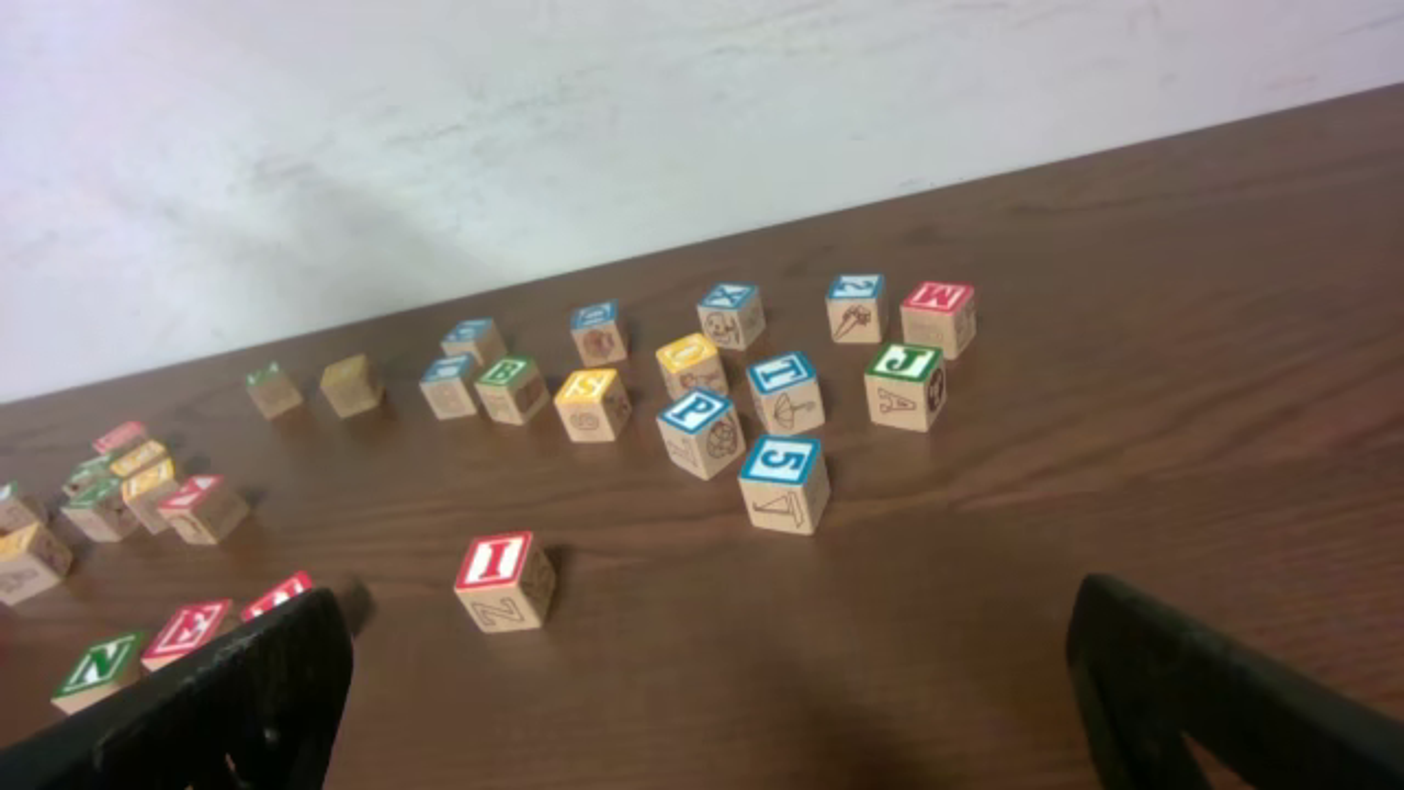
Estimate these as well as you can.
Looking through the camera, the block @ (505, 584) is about 292mm away.
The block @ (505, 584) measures 42mm across.
